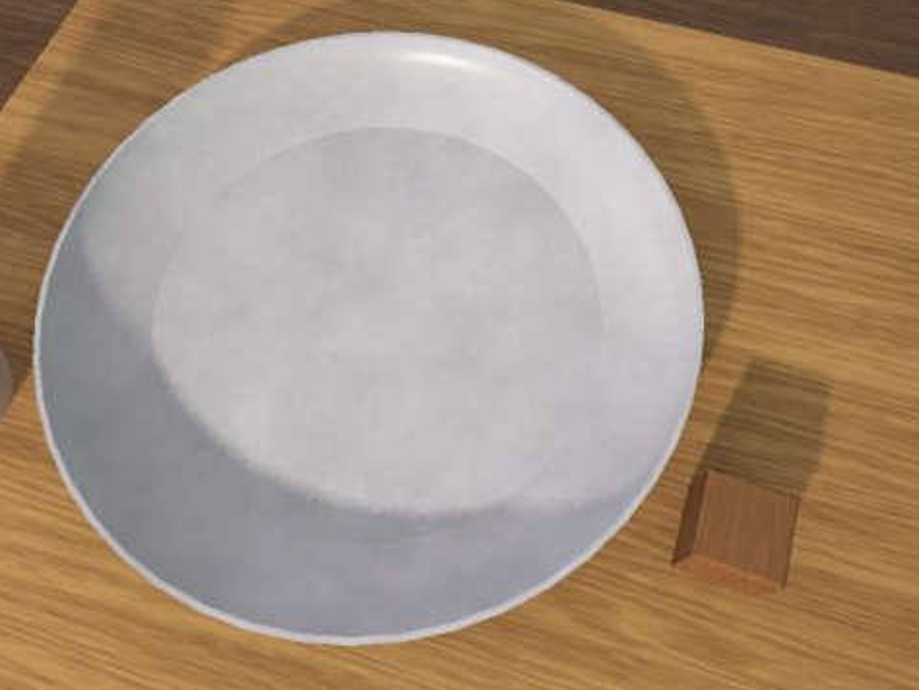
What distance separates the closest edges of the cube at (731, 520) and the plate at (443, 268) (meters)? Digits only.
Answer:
0.013
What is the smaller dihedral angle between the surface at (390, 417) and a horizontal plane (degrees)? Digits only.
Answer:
0
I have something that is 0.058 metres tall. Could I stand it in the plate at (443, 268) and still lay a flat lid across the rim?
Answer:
no
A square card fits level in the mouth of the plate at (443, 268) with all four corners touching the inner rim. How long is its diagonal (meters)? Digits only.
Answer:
0.256
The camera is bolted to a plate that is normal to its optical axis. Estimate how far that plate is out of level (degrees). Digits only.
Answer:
21
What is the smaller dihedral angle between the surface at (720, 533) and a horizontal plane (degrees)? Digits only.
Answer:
0
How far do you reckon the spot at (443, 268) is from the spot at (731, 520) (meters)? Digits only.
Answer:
0.152
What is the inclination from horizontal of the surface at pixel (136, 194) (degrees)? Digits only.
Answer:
39
